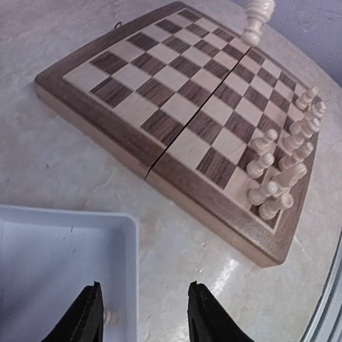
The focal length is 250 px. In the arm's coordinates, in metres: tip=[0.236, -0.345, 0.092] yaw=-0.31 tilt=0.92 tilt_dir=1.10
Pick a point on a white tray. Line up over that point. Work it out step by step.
White tray: at (56, 217)
Where the gripper would land: (120, 291)
Gap right in the image ≈ -0.048 m
Gap up in the image ≈ 0.049 m
Image right, in the arm's axes = (cos(yaw), sin(yaw)) = (cos(-0.31), sin(-0.31)) = (0.952, -0.305)
Image up, in the arm's axes = (-sin(yaw), cos(yaw)) = (0.305, 0.952)
Move = gap right × image right + gap up × image up = -0.048 × (0.952, -0.305) + 0.049 × (0.305, 0.952) = (-0.031, 0.061) m
New position = tip + move = (0.236, -0.345) + (-0.031, 0.061) = (0.205, -0.284) m
Distance to move = √((-0.031)² + 0.061²) = 0.068 m
Lined up already (within 0.02 m)? 0.068 ≥ 0.02, so no
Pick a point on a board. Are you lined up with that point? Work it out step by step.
Board: at (148, 85)
Where the gripper would land: (120, 291)
Gap right in the image ≈ 0.021 m
Gap up in the image ≈ 0.183 m
Image right, in the arm's axes = (cos(yaw), sin(yaw)) = (cos(-0.31), sin(-0.31)) = (0.952, -0.305)
Image up, in the arm's axes = (-sin(yaw), cos(yaw)) = (0.305, 0.952)
Move = gap right × image right + gap up × image up = 0.021 × (0.952, -0.305) + 0.183 × (0.305, 0.952) = (0.076, 0.168) m
New position = tip + move = (0.236, -0.345) + (0.076, 0.168) = (0.312, -0.177) m
Distance to move = √(0.076² + 0.168²) = 0.184 m
Lined up (within 0.02 m)? 0.184 ≥ 0.02, so no
